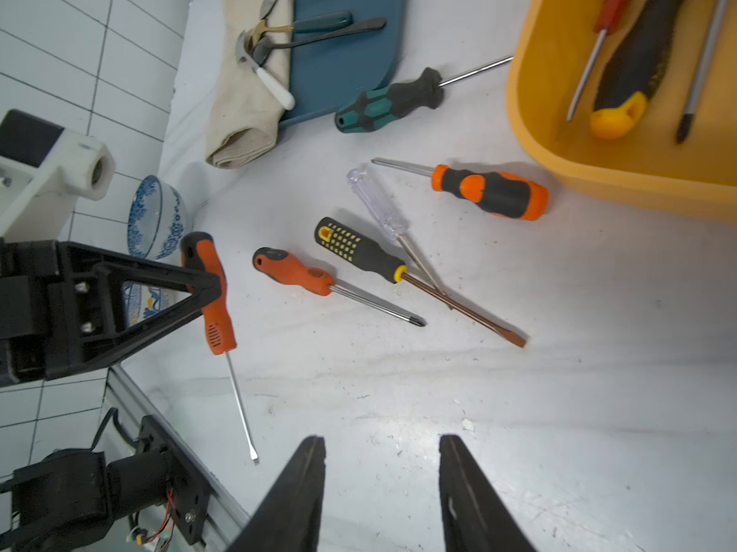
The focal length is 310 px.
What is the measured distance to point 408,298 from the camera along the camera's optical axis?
249 millimetres

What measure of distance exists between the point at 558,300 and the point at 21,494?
0.510m

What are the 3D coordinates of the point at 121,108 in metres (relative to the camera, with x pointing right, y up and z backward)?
(-0.453, 0.289, -0.586)

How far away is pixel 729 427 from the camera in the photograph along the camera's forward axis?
0.455 ft

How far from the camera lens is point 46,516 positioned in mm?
302

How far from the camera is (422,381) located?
23.4 cm

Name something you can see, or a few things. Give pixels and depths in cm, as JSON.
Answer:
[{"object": "loose screwdrivers", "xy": [367, 254], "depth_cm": 25.0}, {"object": "tools", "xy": [630, 71], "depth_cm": 15.3}]

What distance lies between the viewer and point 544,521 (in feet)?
0.586

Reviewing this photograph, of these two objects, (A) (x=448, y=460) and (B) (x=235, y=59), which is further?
(B) (x=235, y=59)

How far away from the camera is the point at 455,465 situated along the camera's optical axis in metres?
0.078

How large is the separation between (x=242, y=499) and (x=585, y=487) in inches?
13.36

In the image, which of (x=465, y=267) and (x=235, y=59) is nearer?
(x=465, y=267)

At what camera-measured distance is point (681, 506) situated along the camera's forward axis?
146mm

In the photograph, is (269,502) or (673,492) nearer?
(269,502)

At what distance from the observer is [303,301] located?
12.66 inches

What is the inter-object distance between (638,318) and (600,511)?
10.1cm

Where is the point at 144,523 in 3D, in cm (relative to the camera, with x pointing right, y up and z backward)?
(-31.6, -32.7, -44.8)

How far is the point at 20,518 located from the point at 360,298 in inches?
15.44
